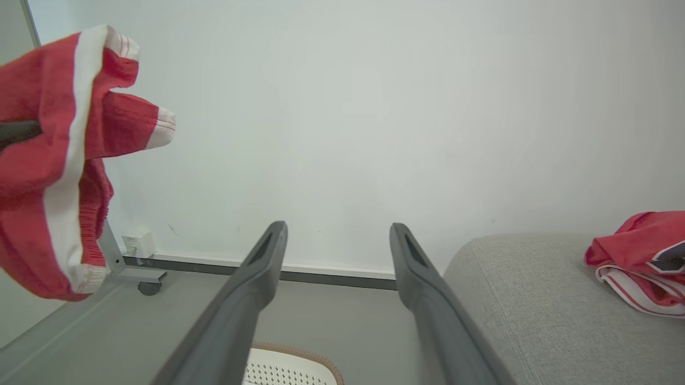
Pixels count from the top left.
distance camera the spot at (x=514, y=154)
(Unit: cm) 61.2 cm
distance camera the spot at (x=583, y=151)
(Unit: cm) 57.7 cm
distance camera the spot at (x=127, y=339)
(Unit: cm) 70.5 cm
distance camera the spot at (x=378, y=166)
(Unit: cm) 69.0 cm
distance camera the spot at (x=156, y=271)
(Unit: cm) 85.4 cm
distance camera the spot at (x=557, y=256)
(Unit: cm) 36.8 cm
